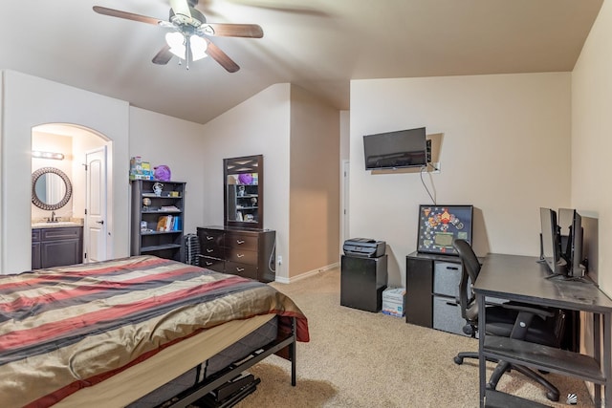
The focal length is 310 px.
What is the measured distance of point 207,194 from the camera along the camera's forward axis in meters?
5.66

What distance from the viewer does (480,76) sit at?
3170 mm

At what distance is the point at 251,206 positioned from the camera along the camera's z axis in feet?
16.3

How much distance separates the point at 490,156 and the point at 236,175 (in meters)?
3.61

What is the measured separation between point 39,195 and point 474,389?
21.2 feet

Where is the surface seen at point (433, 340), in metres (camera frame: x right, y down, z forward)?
(1.13, 1.21, 2.72)

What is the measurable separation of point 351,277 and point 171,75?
3340mm

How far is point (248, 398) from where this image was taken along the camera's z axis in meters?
1.90

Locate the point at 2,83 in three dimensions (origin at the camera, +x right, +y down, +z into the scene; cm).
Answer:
(-329, -131, 334)

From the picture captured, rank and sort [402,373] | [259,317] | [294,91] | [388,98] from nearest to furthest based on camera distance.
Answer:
[259,317] < [402,373] < [388,98] < [294,91]

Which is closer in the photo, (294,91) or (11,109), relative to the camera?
(11,109)

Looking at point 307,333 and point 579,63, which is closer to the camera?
point 307,333

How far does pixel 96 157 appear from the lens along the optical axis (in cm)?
472

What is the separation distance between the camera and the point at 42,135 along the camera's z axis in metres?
5.14

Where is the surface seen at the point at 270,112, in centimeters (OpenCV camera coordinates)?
(-55, -140, 468)

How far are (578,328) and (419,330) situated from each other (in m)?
1.19

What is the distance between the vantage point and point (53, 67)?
3.44 metres

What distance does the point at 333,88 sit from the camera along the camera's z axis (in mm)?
4484

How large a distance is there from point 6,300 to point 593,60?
394cm

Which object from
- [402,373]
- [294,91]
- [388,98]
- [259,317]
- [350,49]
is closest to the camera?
[259,317]

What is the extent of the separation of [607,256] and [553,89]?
1.91 metres

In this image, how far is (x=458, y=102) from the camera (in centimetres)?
328

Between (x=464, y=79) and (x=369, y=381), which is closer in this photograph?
(x=369, y=381)
